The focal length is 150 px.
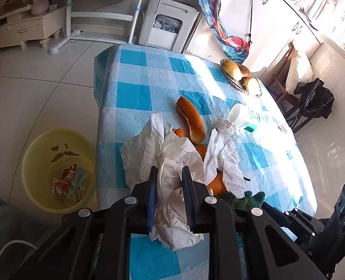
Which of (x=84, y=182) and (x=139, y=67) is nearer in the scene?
(x=139, y=67)

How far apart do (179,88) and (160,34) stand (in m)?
0.962

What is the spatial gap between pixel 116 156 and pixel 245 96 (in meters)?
0.345

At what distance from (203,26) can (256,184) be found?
1106 millimetres

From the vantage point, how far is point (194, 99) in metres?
0.273

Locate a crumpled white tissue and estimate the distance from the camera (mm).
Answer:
(175, 209), 109 mm

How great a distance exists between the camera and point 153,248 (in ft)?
0.431

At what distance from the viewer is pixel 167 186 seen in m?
0.115

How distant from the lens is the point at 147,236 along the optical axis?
0.137 meters

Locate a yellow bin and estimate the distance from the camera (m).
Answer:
(57, 170), 0.415 m

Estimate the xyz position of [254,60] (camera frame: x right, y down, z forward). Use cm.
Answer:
(74.7, -69.6, 109.5)

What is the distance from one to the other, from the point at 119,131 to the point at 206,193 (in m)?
0.139

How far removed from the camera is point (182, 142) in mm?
141

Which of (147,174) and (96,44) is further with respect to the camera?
(96,44)

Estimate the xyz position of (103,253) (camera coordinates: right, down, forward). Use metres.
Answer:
(-0.026, 0.044, 0.042)

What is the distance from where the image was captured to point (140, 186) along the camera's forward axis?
94 mm

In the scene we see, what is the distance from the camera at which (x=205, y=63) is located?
1.201ft

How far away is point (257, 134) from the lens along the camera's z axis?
9.97 inches

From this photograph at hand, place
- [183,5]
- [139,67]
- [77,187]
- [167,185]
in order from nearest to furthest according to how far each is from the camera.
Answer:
[167,185]
[139,67]
[77,187]
[183,5]
